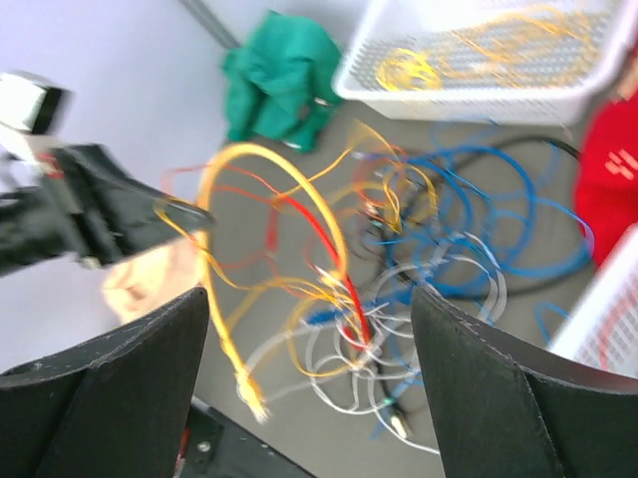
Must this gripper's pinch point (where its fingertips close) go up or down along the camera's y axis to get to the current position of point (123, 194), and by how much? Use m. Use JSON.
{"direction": "up", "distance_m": 0.059}

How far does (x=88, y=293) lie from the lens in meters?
0.781

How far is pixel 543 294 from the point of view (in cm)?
41.9

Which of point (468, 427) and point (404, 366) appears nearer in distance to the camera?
point (468, 427)

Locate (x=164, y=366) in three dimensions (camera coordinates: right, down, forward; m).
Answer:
(-0.041, 0.033, 0.103)

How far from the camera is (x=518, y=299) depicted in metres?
0.430

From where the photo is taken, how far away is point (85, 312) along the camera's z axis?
0.782m

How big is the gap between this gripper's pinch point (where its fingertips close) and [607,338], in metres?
0.295

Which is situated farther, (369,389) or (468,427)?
(369,389)

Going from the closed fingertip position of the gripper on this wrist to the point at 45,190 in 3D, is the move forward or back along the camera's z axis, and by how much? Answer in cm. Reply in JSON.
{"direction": "forward", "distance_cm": 14.4}

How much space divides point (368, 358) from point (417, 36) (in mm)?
536

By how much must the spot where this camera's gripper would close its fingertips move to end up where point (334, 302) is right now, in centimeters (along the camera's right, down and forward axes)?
(2.6, 6.5, 40.4)

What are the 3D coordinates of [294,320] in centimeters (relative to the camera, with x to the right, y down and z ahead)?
(-3.6, 11.6, 58.3)

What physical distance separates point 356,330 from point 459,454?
42.3 cm

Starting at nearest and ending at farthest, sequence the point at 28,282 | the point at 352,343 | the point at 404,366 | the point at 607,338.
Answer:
1. the point at 607,338
2. the point at 404,366
3. the point at 352,343
4. the point at 28,282

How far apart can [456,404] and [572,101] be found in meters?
0.428

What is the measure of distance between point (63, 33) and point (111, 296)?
481 mm

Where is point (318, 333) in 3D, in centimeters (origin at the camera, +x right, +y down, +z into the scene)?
(-0.1, 12.8, 55.1)

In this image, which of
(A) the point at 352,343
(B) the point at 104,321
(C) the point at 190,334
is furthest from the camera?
(B) the point at 104,321

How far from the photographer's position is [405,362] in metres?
0.468

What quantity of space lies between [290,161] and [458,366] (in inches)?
26.03

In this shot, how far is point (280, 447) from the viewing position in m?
0.514

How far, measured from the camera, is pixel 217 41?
915 millimetres

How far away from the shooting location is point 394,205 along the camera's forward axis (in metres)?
0.565

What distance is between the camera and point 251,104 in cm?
71.8

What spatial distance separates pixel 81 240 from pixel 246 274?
0.381 metres

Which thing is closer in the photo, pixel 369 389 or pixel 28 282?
pixel 369 389
